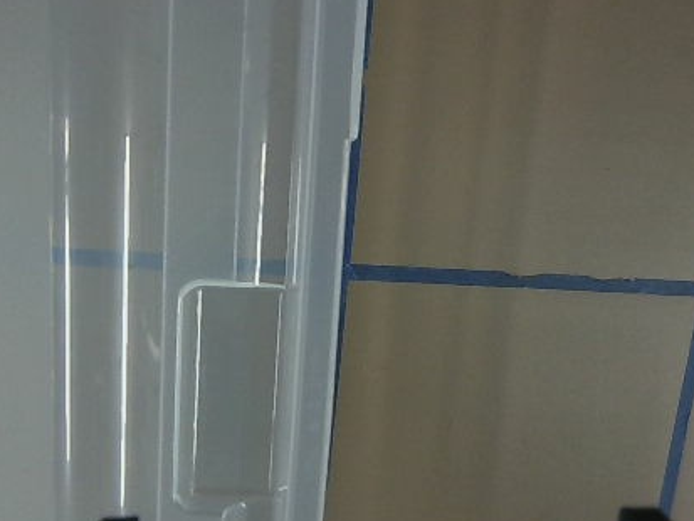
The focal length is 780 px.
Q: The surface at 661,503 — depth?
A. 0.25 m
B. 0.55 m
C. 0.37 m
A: B
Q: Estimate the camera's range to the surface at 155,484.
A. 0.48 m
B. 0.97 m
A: A
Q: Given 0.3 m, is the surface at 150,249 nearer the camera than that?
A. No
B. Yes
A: A
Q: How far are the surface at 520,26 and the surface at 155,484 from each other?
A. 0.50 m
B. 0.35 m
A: B
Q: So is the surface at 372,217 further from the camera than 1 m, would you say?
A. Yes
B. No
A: B
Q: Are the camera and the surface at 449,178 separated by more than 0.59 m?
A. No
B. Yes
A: A
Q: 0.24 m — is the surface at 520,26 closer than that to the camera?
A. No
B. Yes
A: A
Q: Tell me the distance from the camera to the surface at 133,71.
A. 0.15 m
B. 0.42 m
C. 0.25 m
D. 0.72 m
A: B
